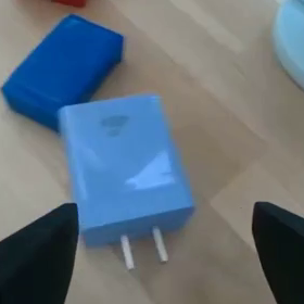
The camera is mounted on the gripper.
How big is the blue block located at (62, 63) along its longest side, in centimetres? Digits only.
6.3

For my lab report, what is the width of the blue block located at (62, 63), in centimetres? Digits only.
3.7

